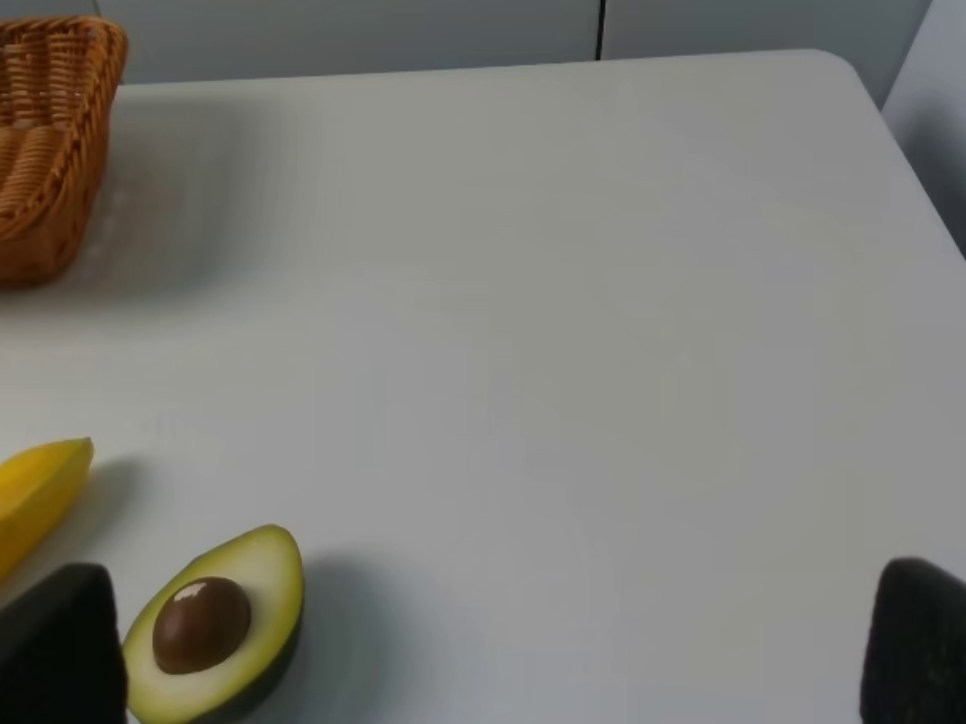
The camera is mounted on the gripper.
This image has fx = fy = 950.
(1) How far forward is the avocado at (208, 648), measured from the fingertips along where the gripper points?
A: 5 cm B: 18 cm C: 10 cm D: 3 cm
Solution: B
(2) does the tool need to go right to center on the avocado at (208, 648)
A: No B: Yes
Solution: A
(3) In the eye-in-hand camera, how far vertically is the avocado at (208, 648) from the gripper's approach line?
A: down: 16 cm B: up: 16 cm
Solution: A
